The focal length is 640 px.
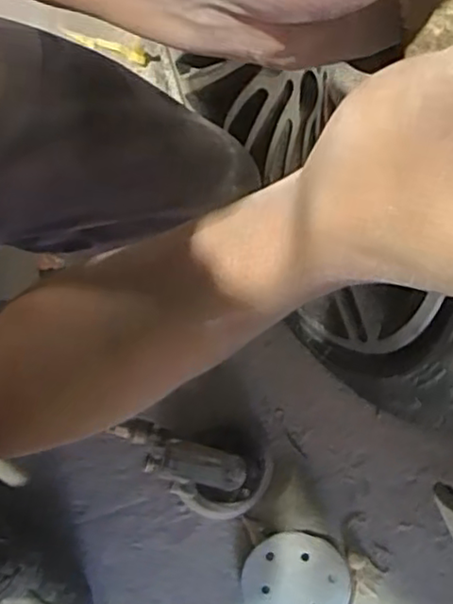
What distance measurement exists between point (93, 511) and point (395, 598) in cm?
35.2

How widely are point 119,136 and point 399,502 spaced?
523 millimetres

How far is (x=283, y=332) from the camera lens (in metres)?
0.77

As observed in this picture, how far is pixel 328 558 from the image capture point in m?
0.70

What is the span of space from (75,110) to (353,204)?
1.214 feet

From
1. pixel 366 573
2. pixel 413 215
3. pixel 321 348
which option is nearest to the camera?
pixel 413 215

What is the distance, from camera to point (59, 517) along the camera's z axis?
0.70 m

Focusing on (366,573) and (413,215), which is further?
(366,573)

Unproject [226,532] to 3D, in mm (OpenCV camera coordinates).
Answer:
(-1, 262, 727)

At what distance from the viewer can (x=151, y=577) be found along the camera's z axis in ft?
2.35

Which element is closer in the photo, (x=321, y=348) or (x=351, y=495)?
(x=321, y=348)

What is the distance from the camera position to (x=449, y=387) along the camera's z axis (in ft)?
1.28

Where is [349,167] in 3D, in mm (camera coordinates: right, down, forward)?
(32, -35, 170)

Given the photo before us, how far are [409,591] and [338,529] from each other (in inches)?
4.00

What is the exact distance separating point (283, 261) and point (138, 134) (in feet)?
1.11

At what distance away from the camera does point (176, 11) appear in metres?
0.21

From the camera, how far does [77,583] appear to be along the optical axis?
26.67 inches

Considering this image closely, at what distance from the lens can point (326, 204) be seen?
180mm

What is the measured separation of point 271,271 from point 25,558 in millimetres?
562

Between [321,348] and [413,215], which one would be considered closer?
[413,215]

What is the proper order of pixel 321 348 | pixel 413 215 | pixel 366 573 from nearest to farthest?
pixel 413 215 → pixel 321 348 → pixel 366 573

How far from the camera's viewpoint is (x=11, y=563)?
0.63 meters

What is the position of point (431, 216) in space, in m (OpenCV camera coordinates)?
(0.050, -0.021, 0.159)
